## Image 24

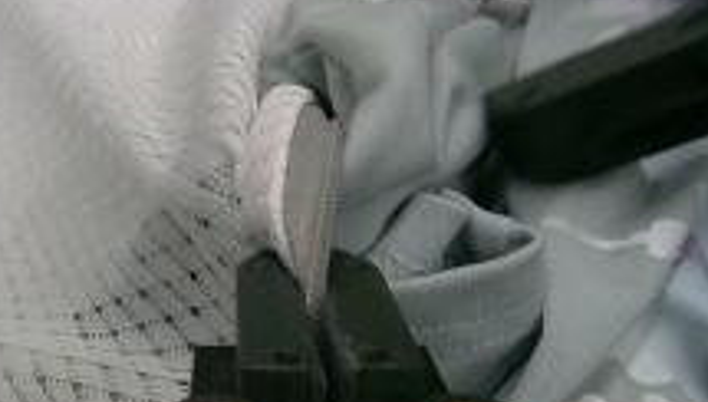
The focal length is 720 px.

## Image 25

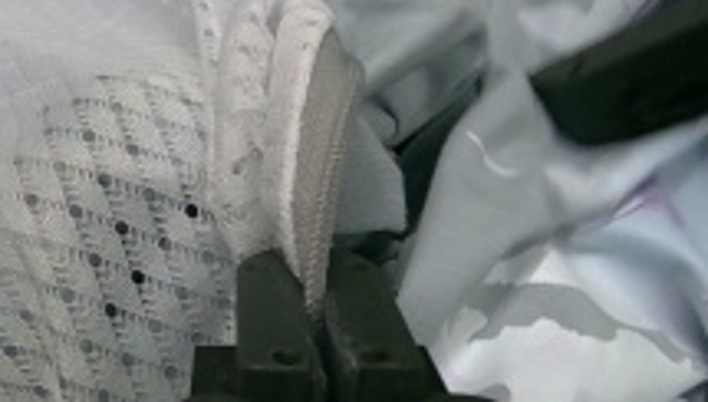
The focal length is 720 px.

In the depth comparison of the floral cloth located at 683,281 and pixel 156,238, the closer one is pixel 156,238.
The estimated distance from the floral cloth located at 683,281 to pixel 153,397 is 10 centimeters.
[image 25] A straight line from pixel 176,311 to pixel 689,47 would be 9 centimeters long.
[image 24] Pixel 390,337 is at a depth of 8 centimeters.
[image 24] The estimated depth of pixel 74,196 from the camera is 18 centimeters.
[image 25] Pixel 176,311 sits 12 centimeters from the camera.
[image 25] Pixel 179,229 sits 12 centimeters from the camera.
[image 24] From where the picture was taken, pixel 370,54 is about 12 centimeters away.
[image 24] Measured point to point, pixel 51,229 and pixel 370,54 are 10 centimeters apart.
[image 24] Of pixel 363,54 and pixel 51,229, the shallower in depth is pixel 363,54.
